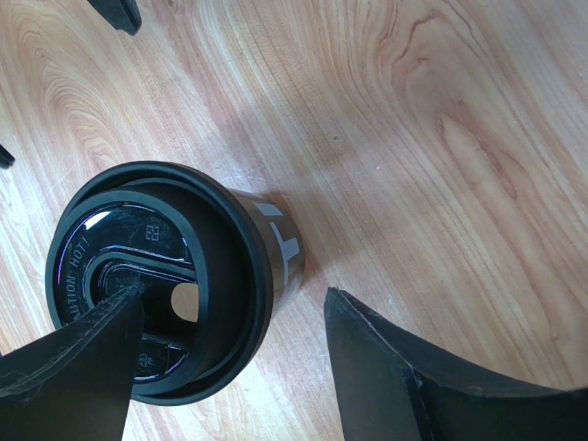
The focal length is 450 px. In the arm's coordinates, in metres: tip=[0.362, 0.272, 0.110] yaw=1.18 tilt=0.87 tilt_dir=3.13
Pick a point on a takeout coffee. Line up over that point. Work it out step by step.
Takeout coffee: pixel (130, 243)
Where the gripper would land: (232, 298)
Gap right in the image ≈ -0.030 m
Gap up in the image ≈ 0.019 m
Image right, in the arm's axes = (cos(yaw), sin(yaw)) = (cos(1.18), sin(1.18)) = (0.381, 0.925)
Image up, in the arm's axes = (-sin(yaw), cos(yaw)) = (-0.925, 0.381)
Move = gap right × image right + gap up × image up = -0.030 × (0.381, 0.925) + 0.019 × (-0.925, 0.381) = (-0.029, -0.021) m
New position = tip + move = (0.362, 0.272) + (-0.029, -0.021) = (0.333, 0.251) m
Length of the move = √((-0.029)² + (-0.021)²) = 0.036 m
Lined up to begin with (within 0.02 m)? 0.036 ≥ 0.02, so no
